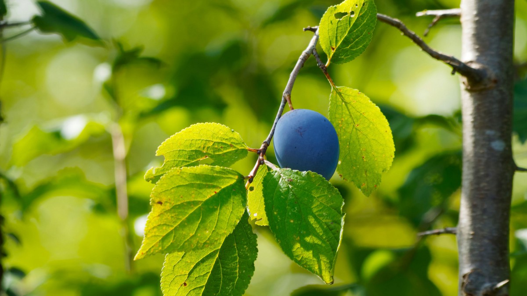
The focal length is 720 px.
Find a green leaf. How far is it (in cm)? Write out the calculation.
Position in the image: (305, 218)
Edge pixels: (283, 168), (332, 282)
Apparent size = √((332 - 283)² + (282 - 168)²) = 124 px
True size ≈ 4.4 cm
Depth = focal length × true size / apparent size = 720 × 4.4 / 124 = 25.5 cm
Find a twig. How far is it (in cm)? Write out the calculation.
Position in the image: (283, 101)
Edge pixels: (247, 186), (316, 26)
Apparent size = √((316 - 247)² + (186 - 26)²) = 174 px
True size ≈ 6.6 cm
Depth = focal length × true size / apparent size = 720 × 6.6 / 174 = 27.3 cm
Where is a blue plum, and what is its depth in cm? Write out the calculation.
Position in the image: (306, 143)
Edge pixels: (279, 118), (335, 168)
Apparent size = √((335 - 279)² + (168 - 118)²) = 75 px
True size ≈ 3.0 cm
Depth = focal length × true size / apparent size = 720 × 3.0 / 75 = 28.8 cm
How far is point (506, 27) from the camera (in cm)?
36.7
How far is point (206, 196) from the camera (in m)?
0.258
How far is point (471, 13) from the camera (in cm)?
37.2
